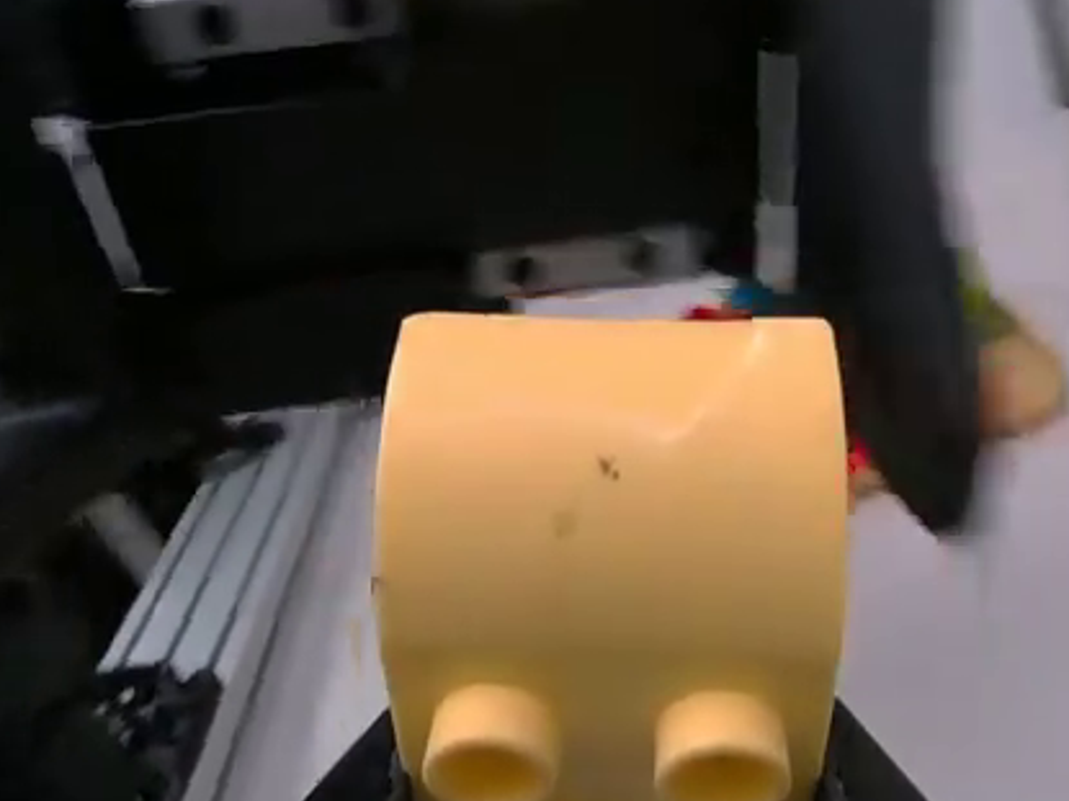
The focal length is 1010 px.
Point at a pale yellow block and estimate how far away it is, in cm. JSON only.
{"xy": [611, 513], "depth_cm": 6.9}
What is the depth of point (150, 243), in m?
0.149
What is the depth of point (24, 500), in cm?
11.0
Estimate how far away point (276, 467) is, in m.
0.858
